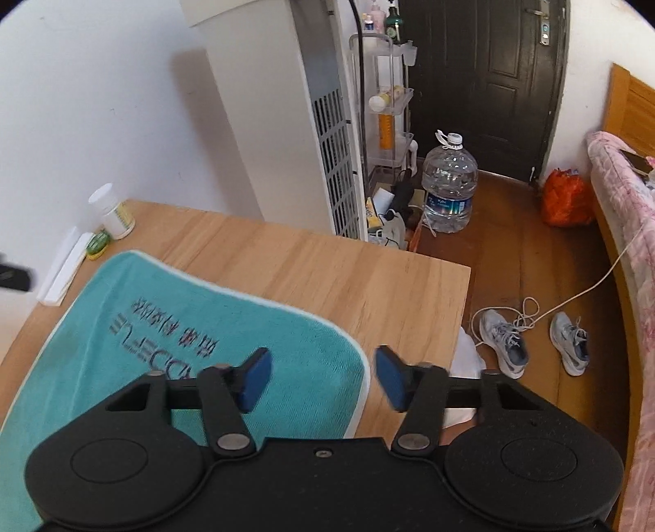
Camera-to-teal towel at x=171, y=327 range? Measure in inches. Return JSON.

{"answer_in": 10.1}

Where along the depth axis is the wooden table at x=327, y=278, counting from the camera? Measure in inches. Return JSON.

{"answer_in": 10.4}

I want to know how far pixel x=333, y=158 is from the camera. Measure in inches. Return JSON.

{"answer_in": 20.2}

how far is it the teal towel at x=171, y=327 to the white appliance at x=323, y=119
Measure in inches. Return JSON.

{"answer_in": 15.2}

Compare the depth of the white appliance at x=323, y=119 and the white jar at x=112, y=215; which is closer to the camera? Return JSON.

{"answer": "white jar"}

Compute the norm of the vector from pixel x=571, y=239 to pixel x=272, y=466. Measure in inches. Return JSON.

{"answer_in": 70.3}

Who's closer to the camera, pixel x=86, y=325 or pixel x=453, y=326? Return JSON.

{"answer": "pixel x=453, y=326"}

